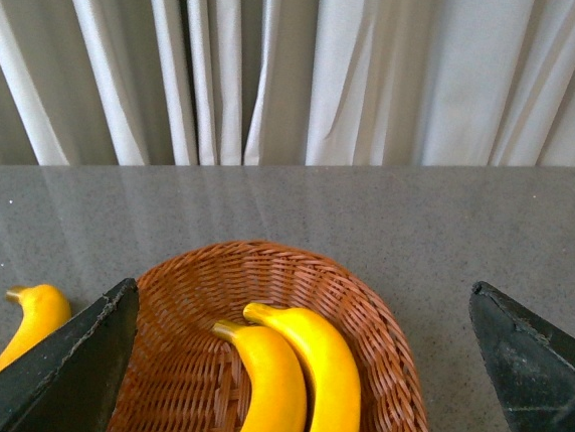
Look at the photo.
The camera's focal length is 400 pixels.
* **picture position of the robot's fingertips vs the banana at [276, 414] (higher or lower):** Higher
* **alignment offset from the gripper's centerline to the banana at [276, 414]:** Left: 0.2 inches; down: 6.9 inches
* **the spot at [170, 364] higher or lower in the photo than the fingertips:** Lower
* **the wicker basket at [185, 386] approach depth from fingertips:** 5.0 inches
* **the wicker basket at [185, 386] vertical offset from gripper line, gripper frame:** Down: 8.6 inches
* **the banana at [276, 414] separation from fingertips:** 7.5 inches
